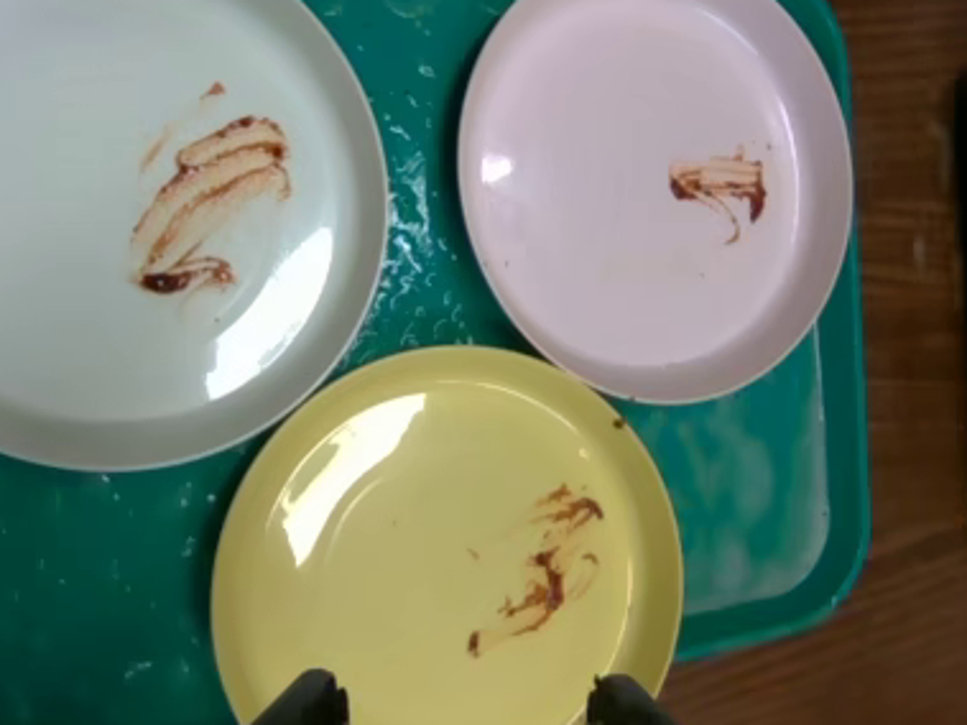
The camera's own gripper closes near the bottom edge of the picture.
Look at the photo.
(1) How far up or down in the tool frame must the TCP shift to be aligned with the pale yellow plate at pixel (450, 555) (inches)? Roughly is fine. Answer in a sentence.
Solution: The TCP, moving up or down in the tool frame to center on the pale yellow plate at pixel (450, 555), needs to go 5 inches down.
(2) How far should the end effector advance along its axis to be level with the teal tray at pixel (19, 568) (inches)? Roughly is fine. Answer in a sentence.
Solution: Along the tool axis, the teal tray at pixel (19, 568) sits beyond the tool tip by 6 inches.
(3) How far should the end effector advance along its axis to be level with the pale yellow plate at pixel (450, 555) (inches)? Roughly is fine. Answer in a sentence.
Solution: Along the tool axis, the pale yellow plate at pixel (450, 555) sits beyond the tool tip by 8 inches.
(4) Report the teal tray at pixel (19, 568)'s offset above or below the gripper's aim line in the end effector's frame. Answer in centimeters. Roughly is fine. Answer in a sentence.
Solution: The up/down offset of the teal tray at pixel (19, 568) from the tool axis, in the gripper's own frame, is 10 centimeters down.
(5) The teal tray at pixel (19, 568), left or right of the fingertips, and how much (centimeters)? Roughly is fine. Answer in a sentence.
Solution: The side offset from the fingertips to the teal tray at pixel (19, 568) works out to 15 centimeters left.
